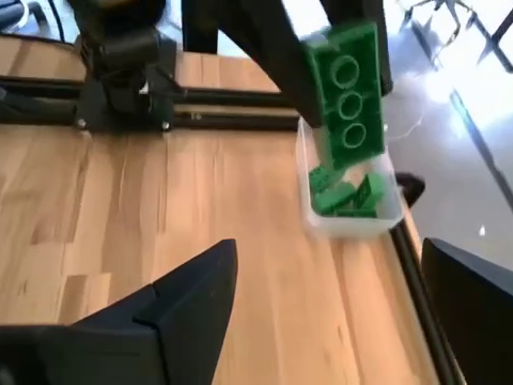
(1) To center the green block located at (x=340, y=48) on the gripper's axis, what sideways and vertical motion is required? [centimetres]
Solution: right by 0.7 / up by 6.2
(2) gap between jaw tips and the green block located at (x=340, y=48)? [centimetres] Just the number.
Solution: 9.3
